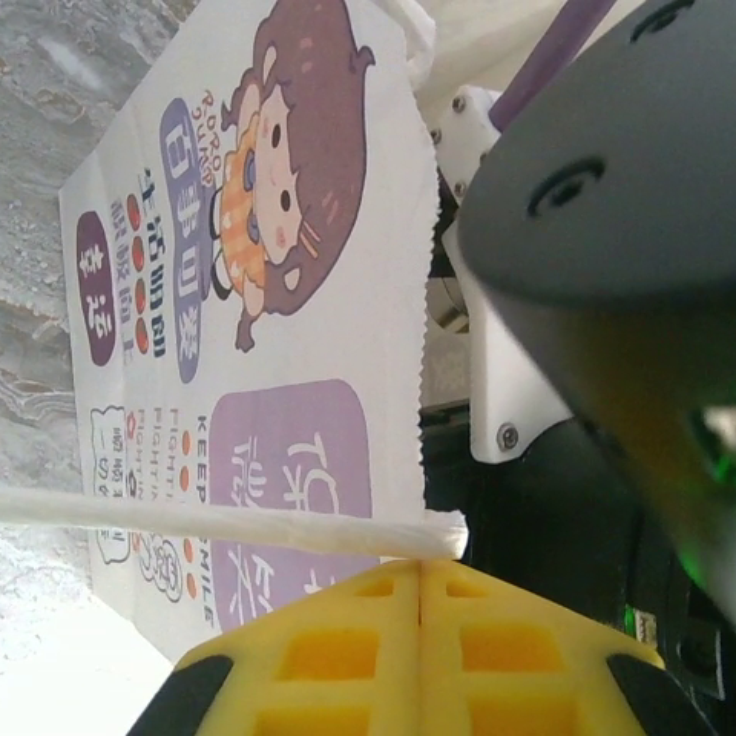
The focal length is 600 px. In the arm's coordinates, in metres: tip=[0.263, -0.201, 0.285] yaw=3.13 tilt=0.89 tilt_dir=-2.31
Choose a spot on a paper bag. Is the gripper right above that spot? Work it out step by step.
Paper bag: at (264, 307)
Where the gripper would land: (276, 561)
Error right in the picture ≈ -0.001 m
Error up in the picture ≈ 0.059 m
Picture right, in the arm's axes = (cos(yaw), sin(yaw)) = (cos(3.13), sin(3.13)) = (-1.000, 0.012)
Picture up, in the arm's axes = (-sin(yaw), cos(yaw)) = (-0.012, -1.000)
Move = error right × picture right + error up × picture up = -0.001 × (-1.000, 0.012) + 0.059 × (-0.012, -1.000) = (0.000, -0.059) m
Goal = tip + move = (0.263, -0.201) + (0.000, -0.059) = (0.263, -0.260) m
Distance to move = √(0.000² + (-0.059)²) = 0.059 m
Lined up (within 0.02 m)? 0.059 ≥ 0.02, so no
